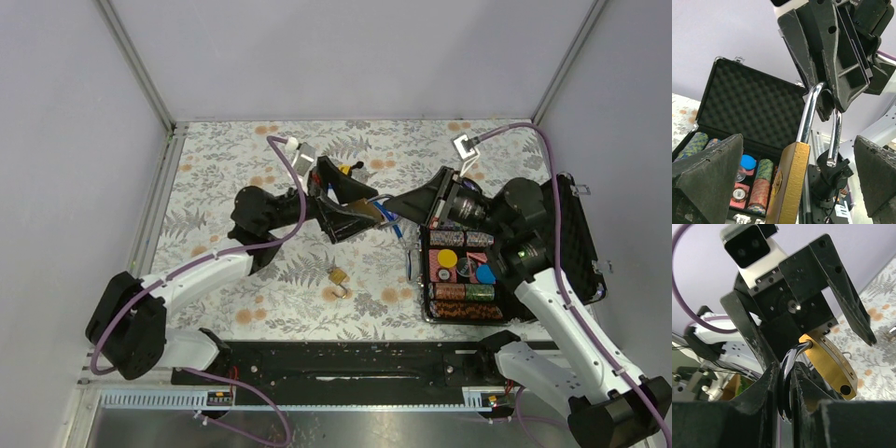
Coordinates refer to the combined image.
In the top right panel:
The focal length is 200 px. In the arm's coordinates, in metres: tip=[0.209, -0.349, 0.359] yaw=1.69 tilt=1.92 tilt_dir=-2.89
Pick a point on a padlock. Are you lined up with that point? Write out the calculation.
Padlock: pixel (789, 186)
Going straight down, the gripper lands at: (796, 139)
Offset right in the image ≈ -0.005 m
Offset up in the image ≈ -0.049 m
Image right, in the arm's axes = (cos(yaw), sin(yaw)) = (cos(1.69), sin(1.69)) = (-0.119, 0.993)
Image up, in the arm's axes = (-sin(yaw), cos(yaw)) = (-0.993, -0.119)
Move = offset right × image right + offset up × image up = -0.005 × (-0.119, 0.993) + (-0.049) × (-0.993, -0.119) = (0.049, 0.001) m
Goal = tip + move = (0.209, -0.349) + (0.049, 0.001) = (0.258, -0.348) m
Length of the move = √(0.049² + 0.001²) = 0.049 m
Lined up (within 0.02 m)? 0.049 ≥ 0.02, so no
